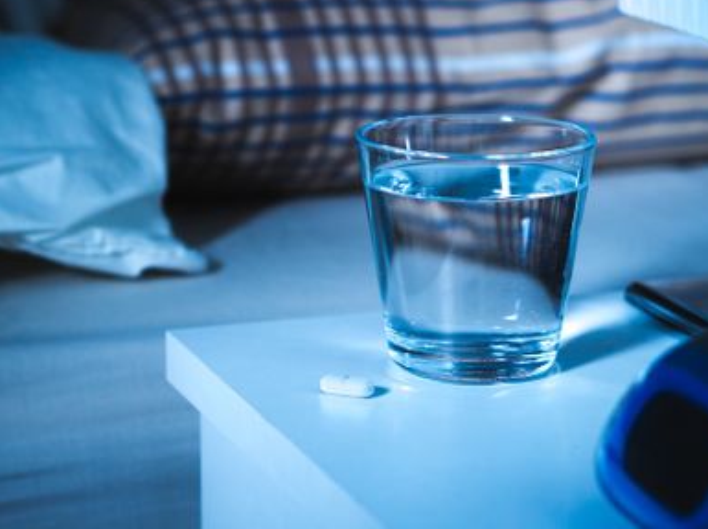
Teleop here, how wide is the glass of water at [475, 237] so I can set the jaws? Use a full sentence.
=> A grasp on the glass of water at [475, 237] requires a jaw opening of about 2.9 in.
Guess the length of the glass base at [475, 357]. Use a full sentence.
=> Lengthwise, the glass base at [475, 357] comes in at around 2.4 in.
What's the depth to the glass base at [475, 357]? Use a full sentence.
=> The camera sees the glass base at [475, 357] at a depth of 33.2 in.
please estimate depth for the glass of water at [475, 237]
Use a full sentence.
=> The estimated depth of the glass of water at [475, 237] from the camera is 32.5 in.
